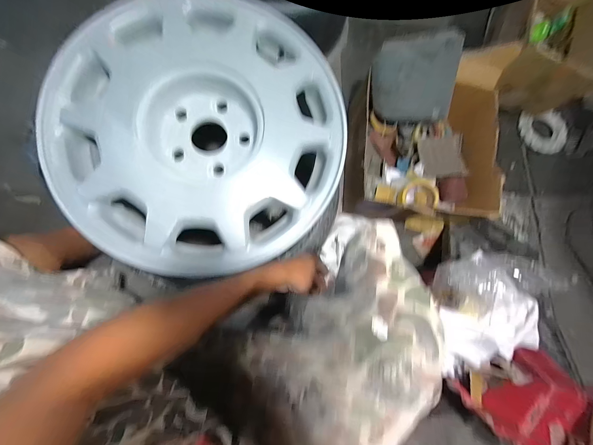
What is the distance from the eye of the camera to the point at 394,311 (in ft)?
0.664

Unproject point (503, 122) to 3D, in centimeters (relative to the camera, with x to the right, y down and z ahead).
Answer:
(70.8, -34.2, 88.3)

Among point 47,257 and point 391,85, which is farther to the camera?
point 391,85

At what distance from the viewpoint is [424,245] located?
763 mm

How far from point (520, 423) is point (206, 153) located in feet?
2.975

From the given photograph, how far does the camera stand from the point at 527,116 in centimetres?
86.0

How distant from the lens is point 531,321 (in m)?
0.567

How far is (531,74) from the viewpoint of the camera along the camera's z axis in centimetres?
78.5

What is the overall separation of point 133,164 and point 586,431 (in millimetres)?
1125

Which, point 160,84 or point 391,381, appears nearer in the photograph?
point 391,381

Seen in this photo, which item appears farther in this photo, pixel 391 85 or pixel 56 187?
pixel 391 85

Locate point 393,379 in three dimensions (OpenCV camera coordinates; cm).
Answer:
(7.2, 11.7, 19.3)

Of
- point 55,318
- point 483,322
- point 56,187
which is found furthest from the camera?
point 483,322

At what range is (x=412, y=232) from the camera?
2.489 feet

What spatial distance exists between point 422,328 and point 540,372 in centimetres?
70.4

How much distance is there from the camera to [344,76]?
81.5 centimetres

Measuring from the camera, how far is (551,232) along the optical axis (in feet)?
2.612

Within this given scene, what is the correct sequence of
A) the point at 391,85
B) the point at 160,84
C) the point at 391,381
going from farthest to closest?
the point at 391,85 > the point at 160,84 > the point at 391,381

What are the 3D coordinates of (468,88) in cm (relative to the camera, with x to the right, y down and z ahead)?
(44.1, -34.2, 66.0)

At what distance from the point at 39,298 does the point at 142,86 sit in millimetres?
306

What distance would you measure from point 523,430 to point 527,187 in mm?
680

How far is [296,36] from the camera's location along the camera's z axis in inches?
16.24

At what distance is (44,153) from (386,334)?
18.64 inches
